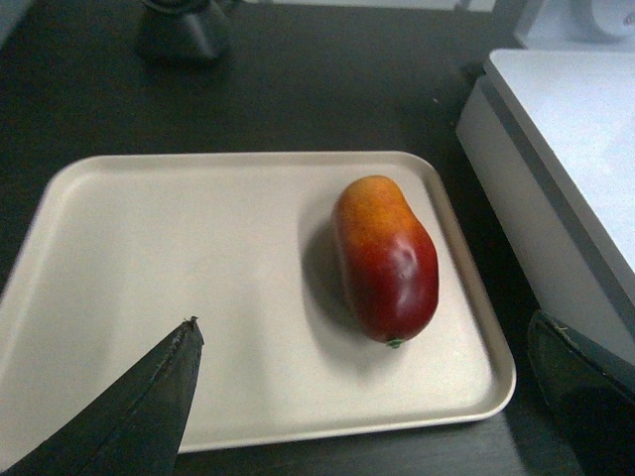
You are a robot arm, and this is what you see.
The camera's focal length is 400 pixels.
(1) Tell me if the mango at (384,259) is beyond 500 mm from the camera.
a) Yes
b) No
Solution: b
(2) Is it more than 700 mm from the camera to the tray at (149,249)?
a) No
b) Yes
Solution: a
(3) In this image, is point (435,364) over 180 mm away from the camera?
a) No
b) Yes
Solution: b
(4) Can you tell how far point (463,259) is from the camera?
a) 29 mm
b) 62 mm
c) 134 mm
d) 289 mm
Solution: d
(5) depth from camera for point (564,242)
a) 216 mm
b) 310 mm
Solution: a
